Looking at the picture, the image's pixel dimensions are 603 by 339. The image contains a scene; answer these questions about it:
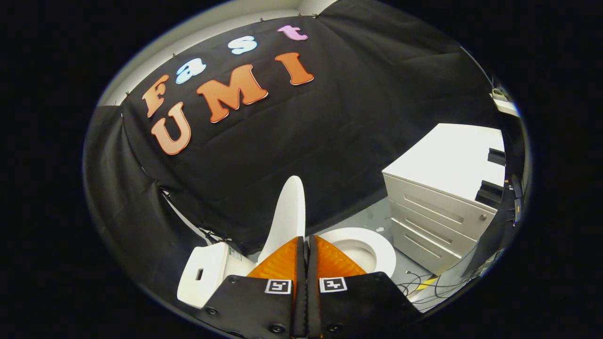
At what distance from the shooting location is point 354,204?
1.310 m

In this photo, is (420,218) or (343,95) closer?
(420,218)

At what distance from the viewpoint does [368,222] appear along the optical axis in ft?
3.865

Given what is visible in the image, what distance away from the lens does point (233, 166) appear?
0.935m

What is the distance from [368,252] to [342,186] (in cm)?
76.1

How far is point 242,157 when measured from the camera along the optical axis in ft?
3.037

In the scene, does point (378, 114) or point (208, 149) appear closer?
point (208, 149)

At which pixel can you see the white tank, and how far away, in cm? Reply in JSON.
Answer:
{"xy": [207, 275], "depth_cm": 30.0}

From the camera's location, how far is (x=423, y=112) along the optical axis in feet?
3.030

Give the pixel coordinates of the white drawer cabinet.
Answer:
(438, 207)

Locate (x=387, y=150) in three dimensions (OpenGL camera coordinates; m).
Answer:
(0.676, 0.245, -1.158)

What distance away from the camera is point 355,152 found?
1.107 m

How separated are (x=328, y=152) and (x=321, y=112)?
0.322 metres

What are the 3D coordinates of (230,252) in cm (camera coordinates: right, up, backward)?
(-28.8, -33.0, -46.2)

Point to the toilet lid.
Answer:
[288, 214]

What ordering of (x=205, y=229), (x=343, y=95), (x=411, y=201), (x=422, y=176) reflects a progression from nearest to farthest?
1. (x=422, y=176)
2. (x=411, y=201)
3. (x=343, y=95)
4. (x=205, y=229)

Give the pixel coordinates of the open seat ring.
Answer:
(377,247)

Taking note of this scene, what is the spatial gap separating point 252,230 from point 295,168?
725mm

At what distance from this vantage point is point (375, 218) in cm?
117.9

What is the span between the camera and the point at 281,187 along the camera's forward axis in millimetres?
1075

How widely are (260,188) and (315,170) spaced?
1.359ft
